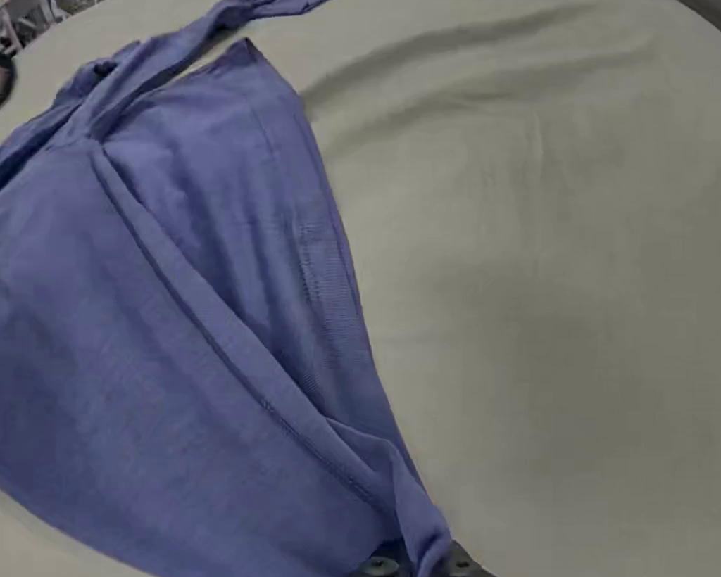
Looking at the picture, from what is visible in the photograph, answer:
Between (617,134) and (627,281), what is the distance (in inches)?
4.46

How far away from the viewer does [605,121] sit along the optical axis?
0.711ft

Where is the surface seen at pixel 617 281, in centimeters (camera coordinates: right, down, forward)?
(11.7, -0.8, 16.0)

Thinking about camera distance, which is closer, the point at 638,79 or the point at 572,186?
the point at 572,186

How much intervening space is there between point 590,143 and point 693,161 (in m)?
0.081

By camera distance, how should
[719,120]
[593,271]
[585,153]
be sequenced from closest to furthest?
1. [593,271]
2. [585,153]
3. [719,120]

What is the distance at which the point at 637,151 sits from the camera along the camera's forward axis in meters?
0.199

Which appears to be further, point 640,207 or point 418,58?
point 418,58

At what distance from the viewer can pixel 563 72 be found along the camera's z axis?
25.6cm

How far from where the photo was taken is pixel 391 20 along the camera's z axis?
12.53 inches

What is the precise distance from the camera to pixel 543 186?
18.1 cm

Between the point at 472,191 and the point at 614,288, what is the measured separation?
82 mm

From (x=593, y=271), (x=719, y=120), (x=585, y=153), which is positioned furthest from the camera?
(x=719, y=120)

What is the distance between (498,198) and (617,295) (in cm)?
7.2

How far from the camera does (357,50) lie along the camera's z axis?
0.277m

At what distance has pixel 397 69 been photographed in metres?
0.255

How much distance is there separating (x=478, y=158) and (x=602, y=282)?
87mm

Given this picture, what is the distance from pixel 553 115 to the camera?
0.717ft

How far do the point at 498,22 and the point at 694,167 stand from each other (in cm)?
23.1

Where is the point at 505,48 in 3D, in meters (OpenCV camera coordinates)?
(0.108, -0.202, 0.281)

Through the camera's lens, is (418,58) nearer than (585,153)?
No

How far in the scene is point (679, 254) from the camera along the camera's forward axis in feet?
0.522

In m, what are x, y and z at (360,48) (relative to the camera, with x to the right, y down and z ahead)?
(-0.005, -0.186, 0.279)
